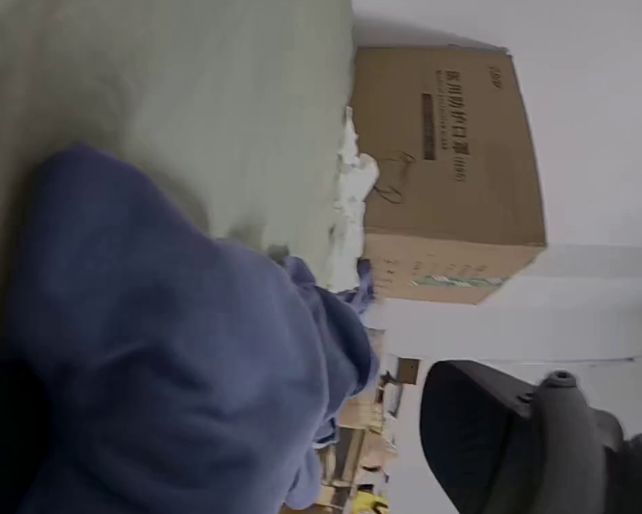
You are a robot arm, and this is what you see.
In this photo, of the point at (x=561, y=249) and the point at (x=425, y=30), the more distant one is the point at (x=561, y=249).
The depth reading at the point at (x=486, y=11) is 0.859m.
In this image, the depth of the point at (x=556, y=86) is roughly 1.059m.
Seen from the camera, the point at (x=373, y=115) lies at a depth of 0.966m.
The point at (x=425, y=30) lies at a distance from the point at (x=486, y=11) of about 0.187m.
